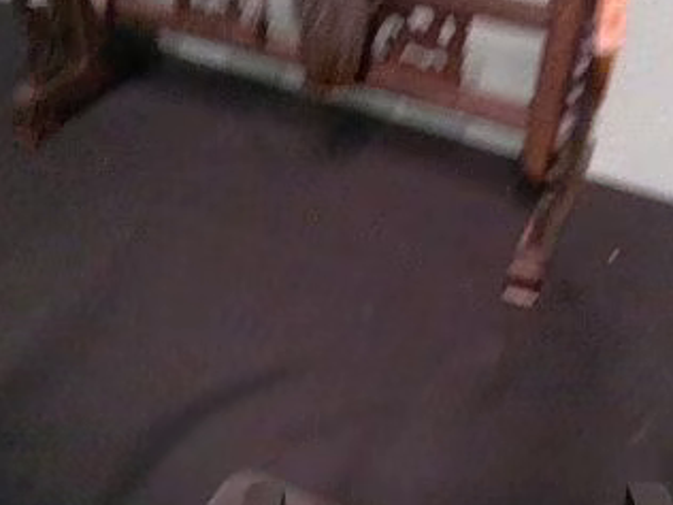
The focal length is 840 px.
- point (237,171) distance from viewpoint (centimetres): 40.5
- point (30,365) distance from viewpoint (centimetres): 31.8
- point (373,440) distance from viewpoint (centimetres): 29.1
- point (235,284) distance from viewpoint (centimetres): 34.9
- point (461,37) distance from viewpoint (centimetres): 33.5
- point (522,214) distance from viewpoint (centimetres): 38.0
